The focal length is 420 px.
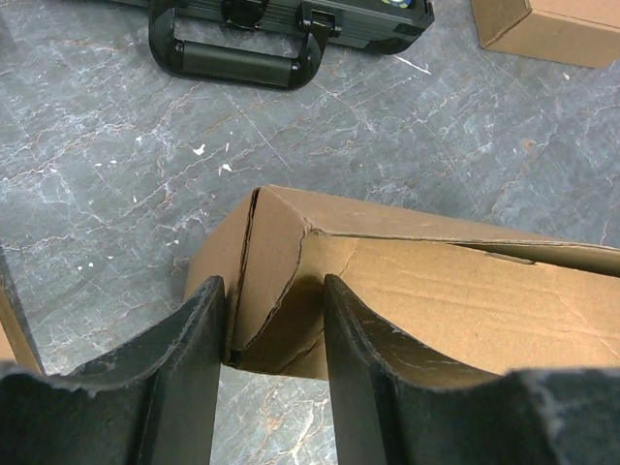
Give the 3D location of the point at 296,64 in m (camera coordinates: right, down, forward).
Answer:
(-0.011, -0.138, 0.344)

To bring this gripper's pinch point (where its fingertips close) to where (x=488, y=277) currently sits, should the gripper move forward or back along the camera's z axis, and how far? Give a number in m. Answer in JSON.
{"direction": "forward", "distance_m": 0.031}

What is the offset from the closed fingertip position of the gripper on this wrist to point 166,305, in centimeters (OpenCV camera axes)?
(-9.0, 3.3, 14.5)

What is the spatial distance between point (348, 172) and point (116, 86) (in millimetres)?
201

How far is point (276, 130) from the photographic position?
0.35m

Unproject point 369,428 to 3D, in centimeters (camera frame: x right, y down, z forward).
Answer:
(1.0, 3.4, 7.3)

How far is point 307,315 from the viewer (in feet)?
0.48

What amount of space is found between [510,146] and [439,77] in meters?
0.10

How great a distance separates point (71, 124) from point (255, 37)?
0.17m

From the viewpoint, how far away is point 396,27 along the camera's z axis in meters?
0.36

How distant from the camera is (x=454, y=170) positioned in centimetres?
42.1

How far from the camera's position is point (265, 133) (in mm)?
351

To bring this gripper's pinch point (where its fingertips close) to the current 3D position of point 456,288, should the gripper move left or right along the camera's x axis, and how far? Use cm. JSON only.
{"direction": "right", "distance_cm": 7.2}

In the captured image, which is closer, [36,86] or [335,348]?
[335,348]

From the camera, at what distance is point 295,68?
345 millimetres

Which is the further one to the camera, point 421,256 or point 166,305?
point 166,305

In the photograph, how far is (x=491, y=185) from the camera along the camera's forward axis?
0.44m

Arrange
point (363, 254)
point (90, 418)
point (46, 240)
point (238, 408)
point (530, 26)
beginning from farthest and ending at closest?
point (530, 26)
point (238, 408)
point (46, 240)
point (363, 254)
point (90, 418)

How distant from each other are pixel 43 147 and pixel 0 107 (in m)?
0.04

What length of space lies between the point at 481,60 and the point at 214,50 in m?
0.30

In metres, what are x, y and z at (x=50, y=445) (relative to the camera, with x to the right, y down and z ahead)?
(-0.025, 0.020, 0.038)

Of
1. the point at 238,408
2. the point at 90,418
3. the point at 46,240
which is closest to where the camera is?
the point at 90,418

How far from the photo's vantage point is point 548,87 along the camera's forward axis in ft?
1.64

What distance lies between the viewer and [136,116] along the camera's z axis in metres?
0.31

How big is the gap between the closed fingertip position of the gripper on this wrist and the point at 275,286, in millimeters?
11

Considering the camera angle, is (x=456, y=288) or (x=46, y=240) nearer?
(x=456, y=288)

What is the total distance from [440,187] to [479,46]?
183mm
